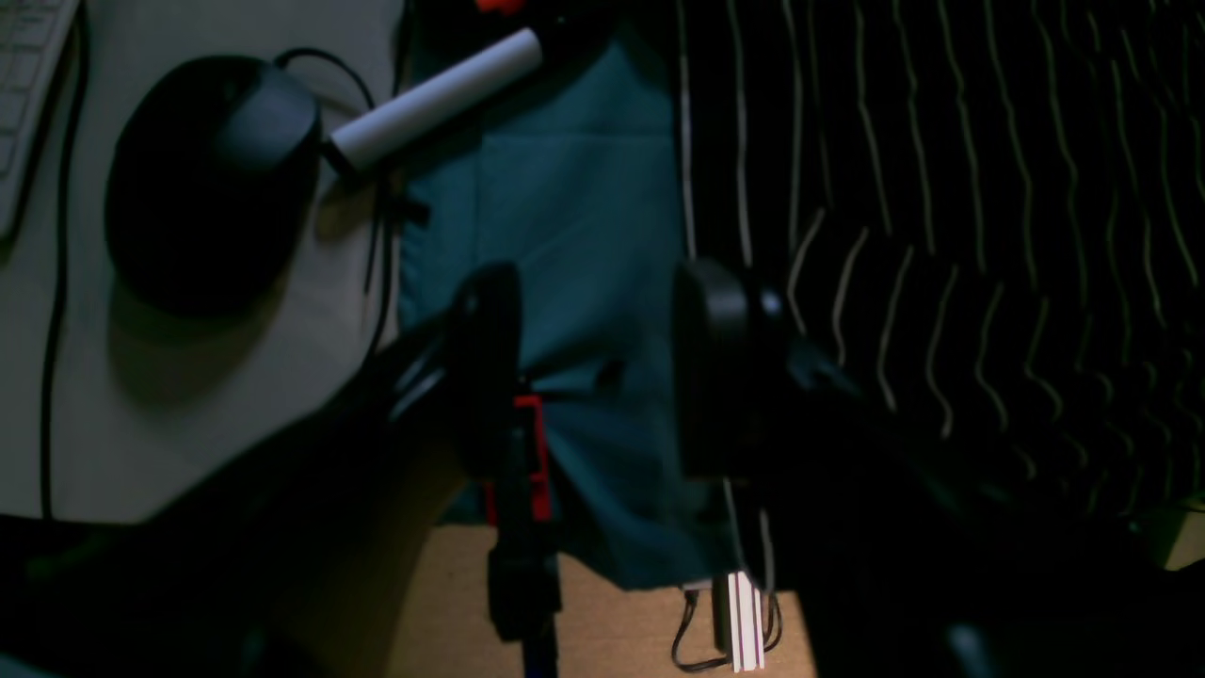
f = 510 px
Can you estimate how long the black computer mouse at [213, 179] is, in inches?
Approximately 4.3 in.

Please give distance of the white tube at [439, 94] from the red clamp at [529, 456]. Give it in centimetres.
Approximately 15.9 cm.

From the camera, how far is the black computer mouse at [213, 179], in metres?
Approximately 0.199 m.

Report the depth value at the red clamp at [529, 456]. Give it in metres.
Approximately 0.220 m.

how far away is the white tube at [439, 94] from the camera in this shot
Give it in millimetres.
Approximately 217 mm.

